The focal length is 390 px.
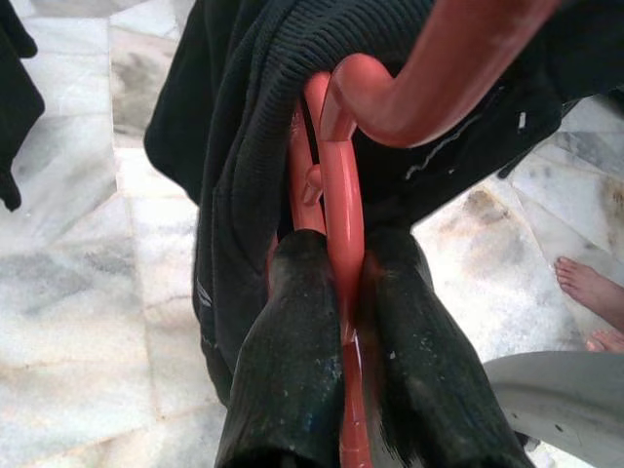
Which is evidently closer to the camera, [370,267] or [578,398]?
[370,267]

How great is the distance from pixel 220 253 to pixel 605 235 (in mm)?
1152

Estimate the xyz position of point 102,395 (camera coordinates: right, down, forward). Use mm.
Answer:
(-352, 266, 647)

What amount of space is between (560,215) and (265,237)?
107.4 cm

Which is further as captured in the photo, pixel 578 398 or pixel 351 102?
pixel 578 398

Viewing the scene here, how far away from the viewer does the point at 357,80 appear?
70mm

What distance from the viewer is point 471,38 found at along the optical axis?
6.5 cm

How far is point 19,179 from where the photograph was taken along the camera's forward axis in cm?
77.5

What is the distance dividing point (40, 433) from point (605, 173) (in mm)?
1412

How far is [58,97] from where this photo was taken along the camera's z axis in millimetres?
865

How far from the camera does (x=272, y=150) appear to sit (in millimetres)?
107

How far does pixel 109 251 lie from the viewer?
74.6 cm

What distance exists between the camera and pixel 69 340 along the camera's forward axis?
670 mm

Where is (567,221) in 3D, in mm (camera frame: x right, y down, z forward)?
(648, -37, 988)

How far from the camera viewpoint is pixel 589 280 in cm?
90.8

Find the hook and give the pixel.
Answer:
[429, 68]

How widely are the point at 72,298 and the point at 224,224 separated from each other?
70.6 centimetres

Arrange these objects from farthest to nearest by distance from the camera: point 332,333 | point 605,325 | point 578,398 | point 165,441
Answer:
point 605,325 → point 165,441 → point 578,398 → point 332,333
